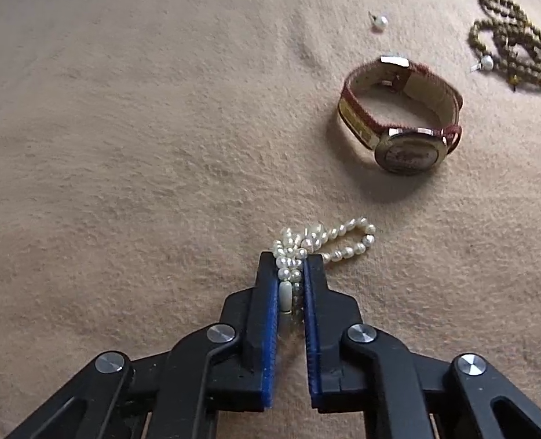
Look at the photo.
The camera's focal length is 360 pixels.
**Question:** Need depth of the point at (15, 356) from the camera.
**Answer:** 121 millimetres

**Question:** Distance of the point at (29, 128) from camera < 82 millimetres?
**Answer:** no

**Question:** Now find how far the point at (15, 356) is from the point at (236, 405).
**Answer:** 118 millimetres

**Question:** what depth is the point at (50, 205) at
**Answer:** 145 millimetres

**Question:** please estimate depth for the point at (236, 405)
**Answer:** 73 millimetres

